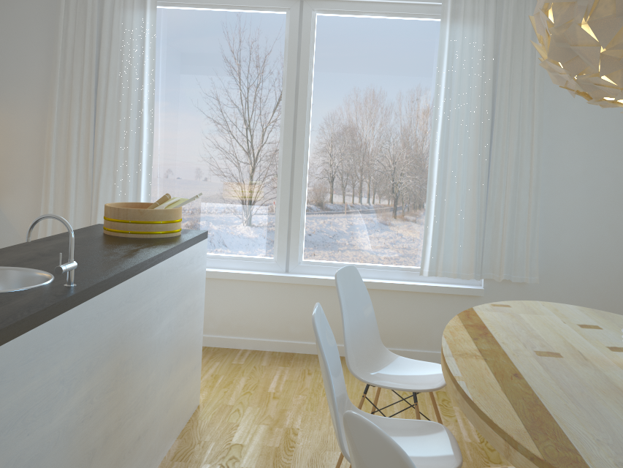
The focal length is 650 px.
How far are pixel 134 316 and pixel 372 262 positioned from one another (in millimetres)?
2411

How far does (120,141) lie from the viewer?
443cm

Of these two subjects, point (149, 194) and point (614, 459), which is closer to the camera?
point (614, 459)

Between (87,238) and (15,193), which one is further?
(15,193)

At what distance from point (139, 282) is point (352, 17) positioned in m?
2.73

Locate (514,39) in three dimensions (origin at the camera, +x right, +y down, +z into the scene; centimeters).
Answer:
(135, -129, 418)

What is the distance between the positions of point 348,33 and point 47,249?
2.65 metres

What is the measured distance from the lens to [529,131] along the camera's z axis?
4248 millimetres

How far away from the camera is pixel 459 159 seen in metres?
4.27

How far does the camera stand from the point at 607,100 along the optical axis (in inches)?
81.4

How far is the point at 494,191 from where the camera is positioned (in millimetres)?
4293

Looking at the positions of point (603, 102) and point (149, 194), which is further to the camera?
point (149, 194)

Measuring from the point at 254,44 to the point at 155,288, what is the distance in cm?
239

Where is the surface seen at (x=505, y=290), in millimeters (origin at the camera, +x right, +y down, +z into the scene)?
(1333, 387, 4444)

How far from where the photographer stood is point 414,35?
438 cm

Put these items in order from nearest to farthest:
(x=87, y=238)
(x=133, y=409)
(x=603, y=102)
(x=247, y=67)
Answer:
(x=603, y=102), (x=133, y=409), (x=87, y=238), (x=247, y=67)

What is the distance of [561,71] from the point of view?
2.05 metres

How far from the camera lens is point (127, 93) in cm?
441

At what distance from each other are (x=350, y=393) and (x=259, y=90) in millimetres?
2126

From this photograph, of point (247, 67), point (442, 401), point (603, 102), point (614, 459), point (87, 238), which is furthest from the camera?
point (247, 67)

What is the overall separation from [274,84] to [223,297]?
1543 mm

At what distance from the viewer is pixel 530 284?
4428 millimetres

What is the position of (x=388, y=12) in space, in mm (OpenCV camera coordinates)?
(528, -1526, 4342)
